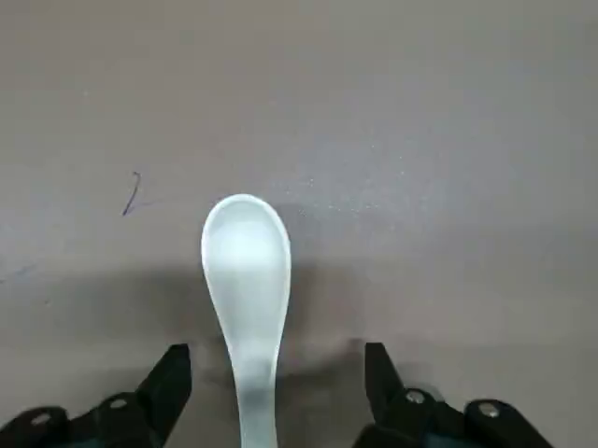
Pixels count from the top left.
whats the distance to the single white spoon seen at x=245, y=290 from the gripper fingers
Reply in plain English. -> I estimate 1.3 inches.
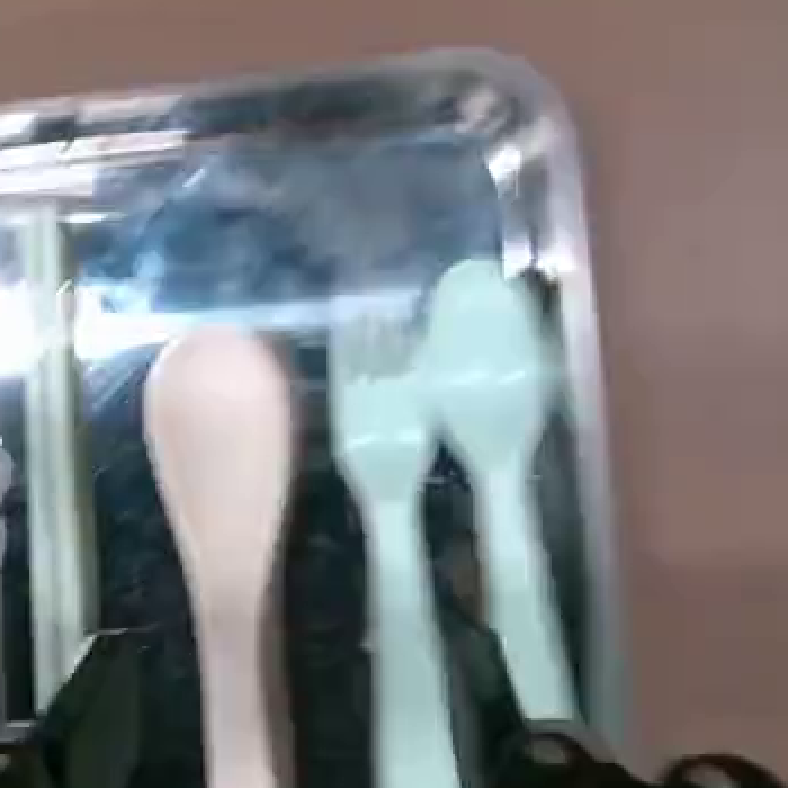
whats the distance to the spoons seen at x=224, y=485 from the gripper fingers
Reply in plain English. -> I estimate 3.3 inches.
